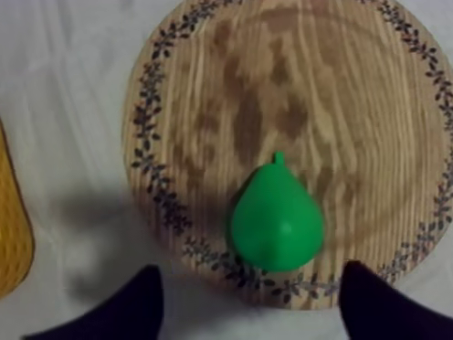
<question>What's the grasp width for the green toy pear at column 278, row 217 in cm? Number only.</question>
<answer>6.8</answer>
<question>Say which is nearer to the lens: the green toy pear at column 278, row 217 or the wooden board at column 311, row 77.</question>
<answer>green toy pear</answer>
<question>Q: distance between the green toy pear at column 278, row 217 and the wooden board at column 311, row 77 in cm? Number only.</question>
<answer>14.0</answer>
